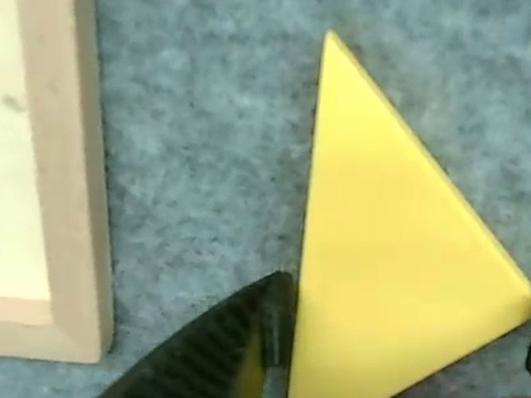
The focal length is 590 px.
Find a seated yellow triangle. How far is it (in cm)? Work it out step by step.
Location: (409, 282)
Edges: (303, 241), (513, 262)
Size in pixels = √((513 - 303)² + (262 - 241)²) = 211 px
Real size ≈ 3.9 cm
Distance from the camera = focal length × real size / size in pixels = 590 × 3.9 / 211 = 10.9 cm
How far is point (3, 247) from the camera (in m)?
0.12
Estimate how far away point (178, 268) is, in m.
0.12
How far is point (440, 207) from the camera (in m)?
0.10
